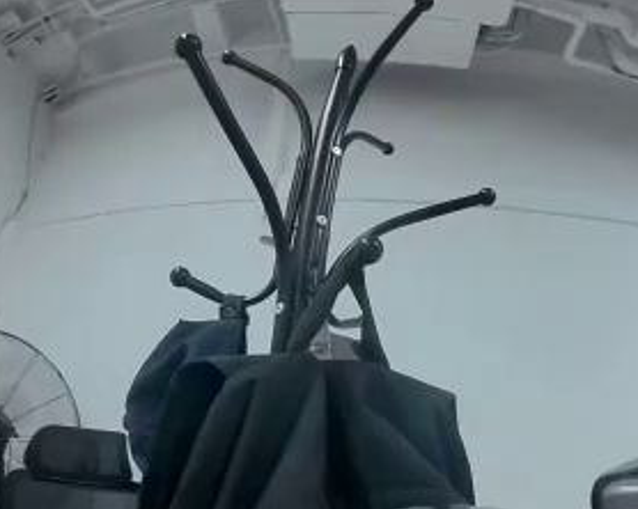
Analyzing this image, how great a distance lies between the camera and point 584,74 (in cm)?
164.9

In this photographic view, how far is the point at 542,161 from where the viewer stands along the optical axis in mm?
1450

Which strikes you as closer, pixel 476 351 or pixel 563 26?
pixel 476 351

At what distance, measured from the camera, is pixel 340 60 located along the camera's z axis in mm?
492

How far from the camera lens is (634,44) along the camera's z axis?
41.64 inches

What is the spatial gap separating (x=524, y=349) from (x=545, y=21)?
1826mm

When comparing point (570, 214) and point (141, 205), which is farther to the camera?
point (141, 205)

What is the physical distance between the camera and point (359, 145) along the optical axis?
1633 millimetres

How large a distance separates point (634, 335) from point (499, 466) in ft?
2.765

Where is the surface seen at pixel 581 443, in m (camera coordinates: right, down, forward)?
(0.964, 0.702, 0.915)

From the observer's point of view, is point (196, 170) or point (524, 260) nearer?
point (524, 260)

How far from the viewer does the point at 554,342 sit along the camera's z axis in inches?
43.50

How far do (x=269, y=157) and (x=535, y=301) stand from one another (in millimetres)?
1348

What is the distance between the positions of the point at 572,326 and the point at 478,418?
1.833ft

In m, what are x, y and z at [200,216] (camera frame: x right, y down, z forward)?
(-0.531, -0.176, 1.636)

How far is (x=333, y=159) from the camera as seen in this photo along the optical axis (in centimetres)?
40.5

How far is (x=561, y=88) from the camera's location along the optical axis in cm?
162.5
